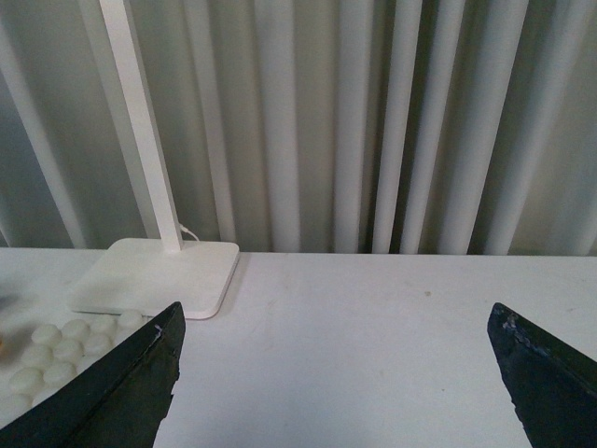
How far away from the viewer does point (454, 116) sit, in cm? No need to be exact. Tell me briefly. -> In this image, the depth of point (454, 116) is roughly 52 cm.
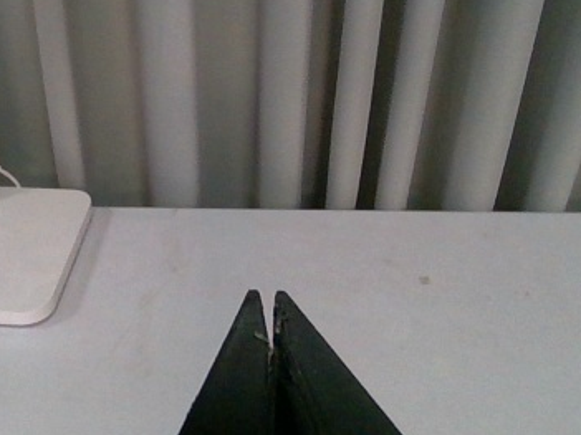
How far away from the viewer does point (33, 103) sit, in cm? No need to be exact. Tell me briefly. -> In this image, the depth of point (33, 103) is roughly 61 cm.
